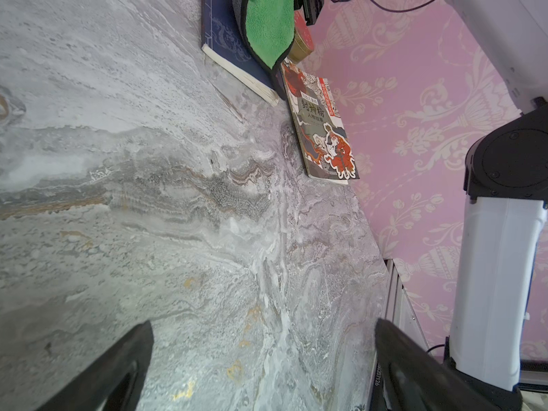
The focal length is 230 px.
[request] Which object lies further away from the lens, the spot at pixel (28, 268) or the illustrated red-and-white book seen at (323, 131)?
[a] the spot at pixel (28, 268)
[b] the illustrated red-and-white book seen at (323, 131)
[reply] [b] the illustrated red-and-white book seen at (323, 131)
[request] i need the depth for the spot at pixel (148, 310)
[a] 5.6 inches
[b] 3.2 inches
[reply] [a] 5.6 inches
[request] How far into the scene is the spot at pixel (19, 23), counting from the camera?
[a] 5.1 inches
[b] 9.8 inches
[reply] [a] 5.1 inches
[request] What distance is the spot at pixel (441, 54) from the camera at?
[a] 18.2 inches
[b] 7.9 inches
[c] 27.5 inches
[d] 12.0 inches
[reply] [a] 18.2 inches
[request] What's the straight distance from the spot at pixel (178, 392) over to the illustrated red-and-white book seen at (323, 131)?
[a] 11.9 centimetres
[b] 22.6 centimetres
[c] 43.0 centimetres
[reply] [c] 43.0 centimetres
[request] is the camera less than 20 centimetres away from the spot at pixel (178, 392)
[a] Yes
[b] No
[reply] [a] Yes
